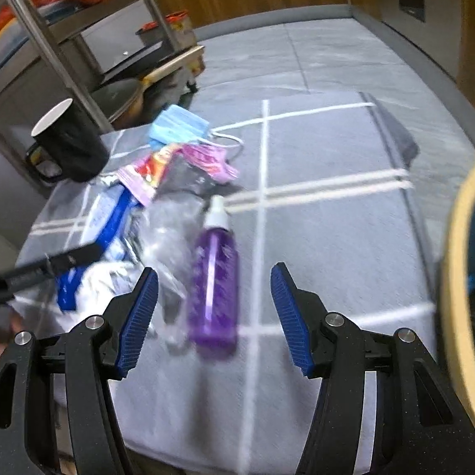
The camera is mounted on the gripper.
The span of the purple spray bottle at 213,279 from edge to edge is 3 cm.
In terms of distance to the camera, between the lidded pan at 123,96 and the purple spray bottle at 213,279 the larger belongs to the lidded pan.
